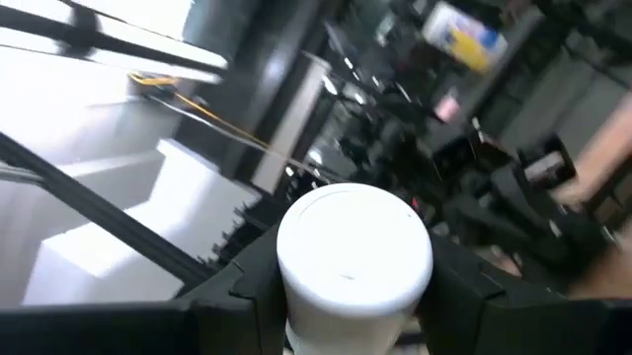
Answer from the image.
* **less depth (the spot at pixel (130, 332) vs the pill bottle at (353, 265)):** The spot at pixel (130, 332)
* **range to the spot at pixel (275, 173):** 3.64 meters
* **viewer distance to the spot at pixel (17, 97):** 2.42 meters
